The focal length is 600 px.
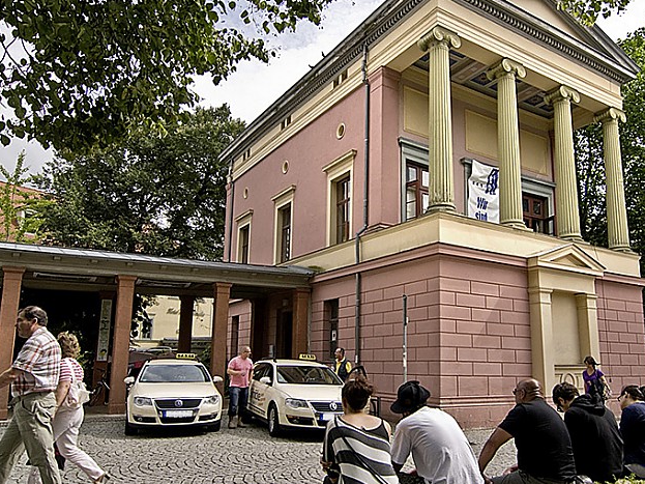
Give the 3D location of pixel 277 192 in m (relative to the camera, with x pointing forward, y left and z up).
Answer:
(25.09, 1.83, 2.05)

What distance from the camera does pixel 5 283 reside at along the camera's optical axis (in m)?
15.7

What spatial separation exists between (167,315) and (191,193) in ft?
56.2

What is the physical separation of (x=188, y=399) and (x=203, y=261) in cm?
691

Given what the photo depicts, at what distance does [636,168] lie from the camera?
24638mm

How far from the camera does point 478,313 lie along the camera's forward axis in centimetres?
1540

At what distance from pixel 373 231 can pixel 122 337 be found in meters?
7.63

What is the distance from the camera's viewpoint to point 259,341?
2423 centimetres

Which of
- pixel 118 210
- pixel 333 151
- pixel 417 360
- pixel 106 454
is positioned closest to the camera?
pixel 106 454

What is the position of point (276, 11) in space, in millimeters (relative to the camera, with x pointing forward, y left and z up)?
(8670, 643, 3267)

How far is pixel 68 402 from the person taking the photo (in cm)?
675

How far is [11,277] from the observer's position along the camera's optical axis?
15783 millimetres

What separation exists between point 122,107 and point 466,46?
40.6 feet

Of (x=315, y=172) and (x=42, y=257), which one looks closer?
(x=42, y=257)

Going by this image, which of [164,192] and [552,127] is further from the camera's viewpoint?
[164,192]

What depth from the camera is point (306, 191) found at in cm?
2262

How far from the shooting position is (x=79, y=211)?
31.5 meters

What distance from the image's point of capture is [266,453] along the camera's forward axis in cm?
1076

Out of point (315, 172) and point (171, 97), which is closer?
point (171, 97)

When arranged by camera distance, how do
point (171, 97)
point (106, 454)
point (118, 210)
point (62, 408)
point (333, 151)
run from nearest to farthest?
point (62, 408), point (171, 97), point (106, 454), point (333, 151), point (118, 210)

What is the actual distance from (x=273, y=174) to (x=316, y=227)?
489 centimetres

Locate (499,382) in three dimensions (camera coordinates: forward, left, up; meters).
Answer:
(15.38, -4.58, -3.64)

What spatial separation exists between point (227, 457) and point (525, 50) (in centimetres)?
1475
